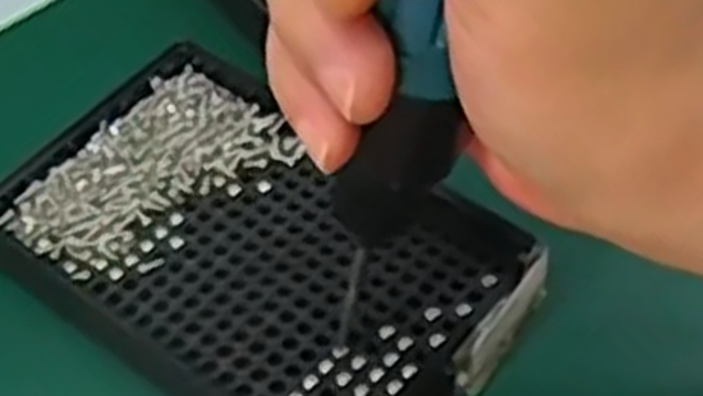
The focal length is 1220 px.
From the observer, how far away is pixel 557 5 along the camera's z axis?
201 mm

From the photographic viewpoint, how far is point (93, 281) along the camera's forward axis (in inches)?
13.27

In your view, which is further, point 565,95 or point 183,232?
point 183,232

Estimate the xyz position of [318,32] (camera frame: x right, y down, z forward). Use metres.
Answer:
(-0.006, -0.031, 0.230)

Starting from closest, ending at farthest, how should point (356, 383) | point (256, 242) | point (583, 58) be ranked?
point (583, 58) < point (356, 383) < point (256, 242)

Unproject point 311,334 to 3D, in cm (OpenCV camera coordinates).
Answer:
(-1.1, 3.6, 32.1)

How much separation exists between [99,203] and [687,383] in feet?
0.577

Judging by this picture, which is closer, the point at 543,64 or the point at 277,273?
the point at 543,64

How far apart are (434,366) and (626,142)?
111 mm

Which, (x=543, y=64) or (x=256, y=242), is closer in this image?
(x=543, y=64)

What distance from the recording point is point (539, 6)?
0.201 m

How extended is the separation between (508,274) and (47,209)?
0.132 meters

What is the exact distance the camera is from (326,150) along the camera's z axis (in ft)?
0.781

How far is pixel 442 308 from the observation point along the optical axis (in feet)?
1.065

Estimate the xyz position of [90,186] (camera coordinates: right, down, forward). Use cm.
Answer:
(-7.5, -0.3, 35.4)

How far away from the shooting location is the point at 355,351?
317 millimetres

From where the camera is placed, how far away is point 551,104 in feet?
0.700

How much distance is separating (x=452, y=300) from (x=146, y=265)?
0.085m

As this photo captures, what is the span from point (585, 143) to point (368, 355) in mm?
115

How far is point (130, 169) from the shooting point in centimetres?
35.8

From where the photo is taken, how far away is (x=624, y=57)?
0.682ft

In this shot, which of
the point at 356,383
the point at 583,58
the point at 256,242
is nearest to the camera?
the point at 583,58

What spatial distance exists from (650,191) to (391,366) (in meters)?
0.106
